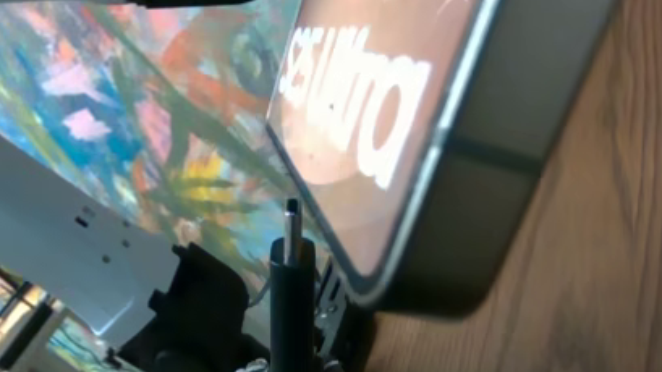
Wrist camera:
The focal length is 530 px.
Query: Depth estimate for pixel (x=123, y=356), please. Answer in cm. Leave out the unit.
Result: 31.0
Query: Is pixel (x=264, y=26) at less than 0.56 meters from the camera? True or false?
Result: false
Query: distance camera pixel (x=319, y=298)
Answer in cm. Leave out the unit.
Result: 48.7
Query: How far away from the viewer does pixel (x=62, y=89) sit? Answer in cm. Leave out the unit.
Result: 115.9
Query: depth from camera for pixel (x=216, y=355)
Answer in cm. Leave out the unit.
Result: 32.9
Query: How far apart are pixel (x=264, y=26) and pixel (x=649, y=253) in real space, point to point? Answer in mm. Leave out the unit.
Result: 697
